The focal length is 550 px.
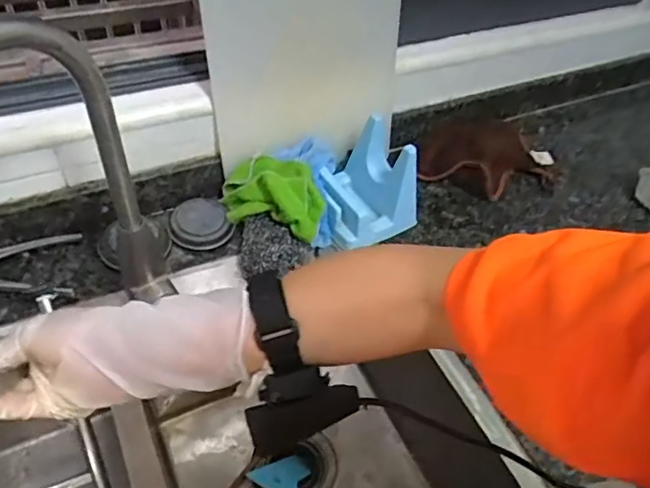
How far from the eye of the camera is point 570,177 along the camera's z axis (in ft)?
2.85

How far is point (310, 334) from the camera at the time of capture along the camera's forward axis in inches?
13.65

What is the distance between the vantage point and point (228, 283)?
67.4cm

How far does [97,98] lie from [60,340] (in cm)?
17.6

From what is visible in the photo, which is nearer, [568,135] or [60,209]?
[60,209]

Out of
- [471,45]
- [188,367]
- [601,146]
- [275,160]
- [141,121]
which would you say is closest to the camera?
[188,367]

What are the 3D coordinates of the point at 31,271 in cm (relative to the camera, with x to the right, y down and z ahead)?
(-34.4, 3.2, 64.2)

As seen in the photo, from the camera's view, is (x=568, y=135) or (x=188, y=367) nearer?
(x=188, y=367)

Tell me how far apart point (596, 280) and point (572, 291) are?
0.041 ft

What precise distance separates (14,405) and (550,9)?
0.91 m

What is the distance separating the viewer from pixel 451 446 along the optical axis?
738mm

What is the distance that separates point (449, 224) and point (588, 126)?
17.84 inches

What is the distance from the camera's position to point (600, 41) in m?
0.96

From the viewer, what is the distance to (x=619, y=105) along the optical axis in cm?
105.6

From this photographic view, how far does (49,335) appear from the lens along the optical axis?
0.35 m

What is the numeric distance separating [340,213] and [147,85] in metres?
0.29

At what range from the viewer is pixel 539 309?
0.916 ft

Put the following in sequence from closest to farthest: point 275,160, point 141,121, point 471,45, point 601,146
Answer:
point 141,121 → point 275,160 → point 471,45 → point 601,146

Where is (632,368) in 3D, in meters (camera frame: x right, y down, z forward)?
(0.131, 0.053, 0.233)

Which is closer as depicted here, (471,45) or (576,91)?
(471,45)

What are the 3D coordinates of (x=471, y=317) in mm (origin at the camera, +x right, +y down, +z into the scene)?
(82, 41, 308)

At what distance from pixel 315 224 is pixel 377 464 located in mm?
323

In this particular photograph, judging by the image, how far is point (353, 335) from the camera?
1.151 ft
